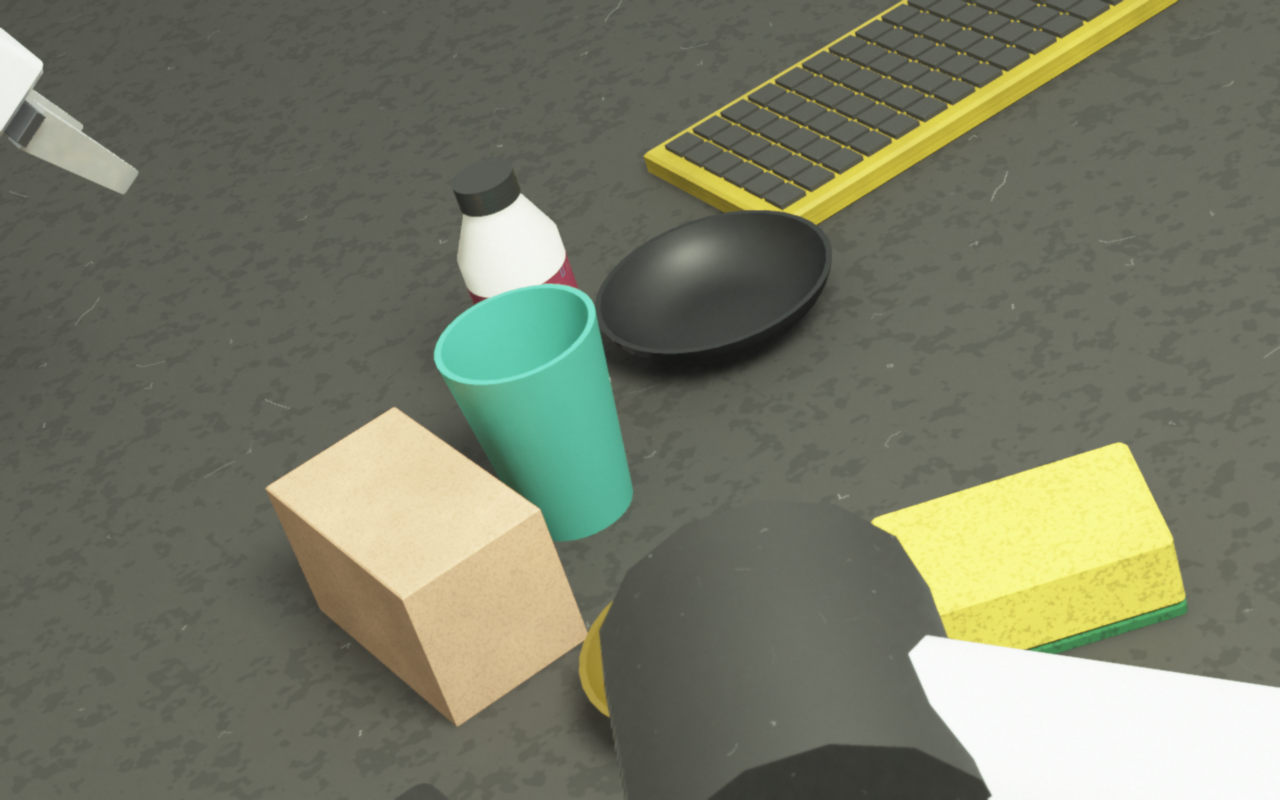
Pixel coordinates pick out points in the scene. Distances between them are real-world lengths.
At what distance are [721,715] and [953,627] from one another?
40.4cm

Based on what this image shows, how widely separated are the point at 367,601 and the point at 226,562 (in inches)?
6.30

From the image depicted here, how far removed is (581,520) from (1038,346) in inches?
8.94

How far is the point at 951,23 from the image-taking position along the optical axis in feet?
4.96

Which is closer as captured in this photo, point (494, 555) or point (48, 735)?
point (494, 555)

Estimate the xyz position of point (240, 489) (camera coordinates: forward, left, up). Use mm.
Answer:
(1367, 198, -44)

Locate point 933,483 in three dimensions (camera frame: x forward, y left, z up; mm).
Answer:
(1213, -129, -37)

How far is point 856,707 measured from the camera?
0.69 metres

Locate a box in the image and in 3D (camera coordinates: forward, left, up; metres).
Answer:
[429, 563], at (1.143, 0.087, -0.068)

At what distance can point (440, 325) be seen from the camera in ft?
4.72

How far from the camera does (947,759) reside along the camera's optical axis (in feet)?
2.24

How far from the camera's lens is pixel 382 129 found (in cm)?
164.0

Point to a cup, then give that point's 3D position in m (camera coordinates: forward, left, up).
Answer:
(543, 408), at (1.203, 0.042, -0.004)

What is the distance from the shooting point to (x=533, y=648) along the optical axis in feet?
3.86

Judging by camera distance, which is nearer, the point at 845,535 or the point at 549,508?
the point at 845,535

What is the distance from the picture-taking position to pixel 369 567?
45.39 inches

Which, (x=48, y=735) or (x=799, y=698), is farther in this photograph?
(x=48, y=735)

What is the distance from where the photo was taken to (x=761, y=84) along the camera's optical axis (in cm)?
155.2

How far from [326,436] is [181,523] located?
85 mm
